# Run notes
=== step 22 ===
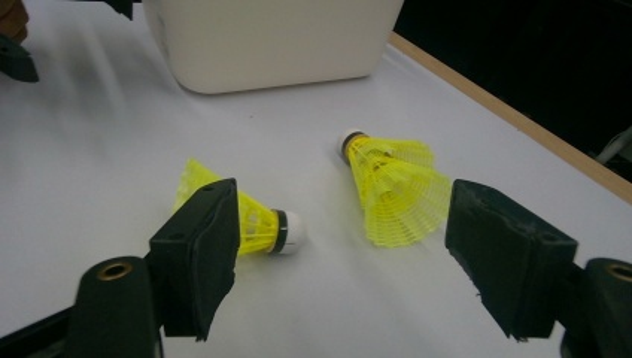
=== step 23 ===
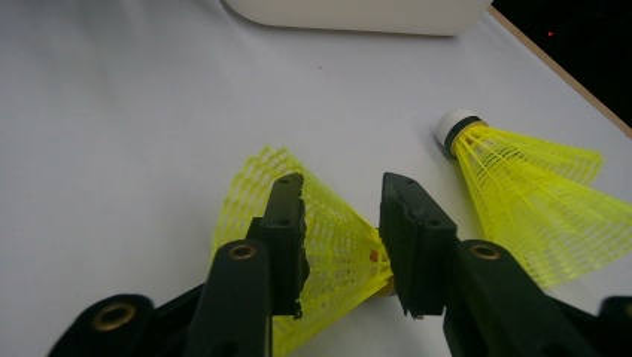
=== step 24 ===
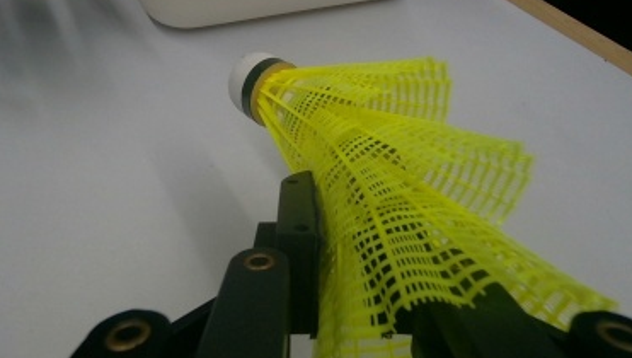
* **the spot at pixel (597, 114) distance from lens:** 0.284 m
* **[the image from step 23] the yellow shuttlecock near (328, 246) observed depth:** 0.098 m
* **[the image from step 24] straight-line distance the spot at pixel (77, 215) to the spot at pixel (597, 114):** 0.350 m
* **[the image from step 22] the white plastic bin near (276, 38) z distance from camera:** 0.296 m
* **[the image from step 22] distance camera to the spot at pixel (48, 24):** 0.343 m
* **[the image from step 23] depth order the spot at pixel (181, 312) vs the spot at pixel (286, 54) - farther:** the spot at pixel (286, 54)
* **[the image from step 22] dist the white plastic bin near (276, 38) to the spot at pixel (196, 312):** 0.277 m
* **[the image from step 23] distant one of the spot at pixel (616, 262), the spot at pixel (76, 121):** the spot at pixel (616, 262)
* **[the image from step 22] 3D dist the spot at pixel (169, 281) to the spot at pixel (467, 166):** 0.311 m
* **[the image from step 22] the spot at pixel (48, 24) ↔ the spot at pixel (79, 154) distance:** 0.216 m
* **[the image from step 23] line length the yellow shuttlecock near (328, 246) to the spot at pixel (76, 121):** 0.122 m
